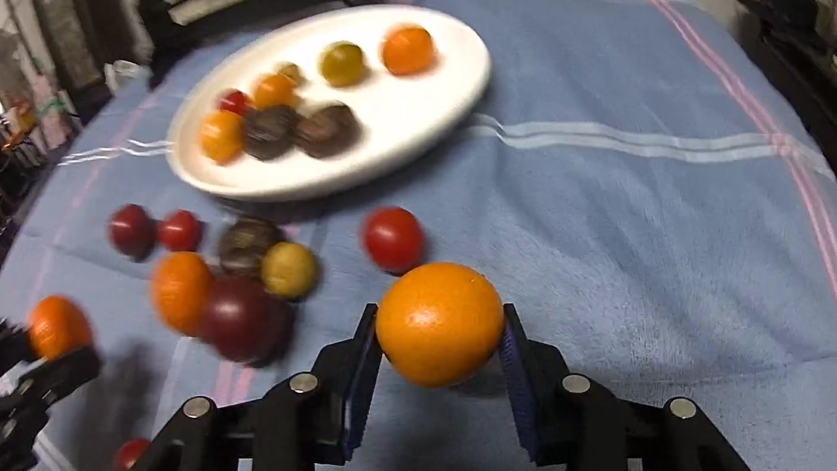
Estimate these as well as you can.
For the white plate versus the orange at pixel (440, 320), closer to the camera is the orange.
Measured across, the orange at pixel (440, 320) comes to 0.037 m.
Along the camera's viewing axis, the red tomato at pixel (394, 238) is 0.166 m out.
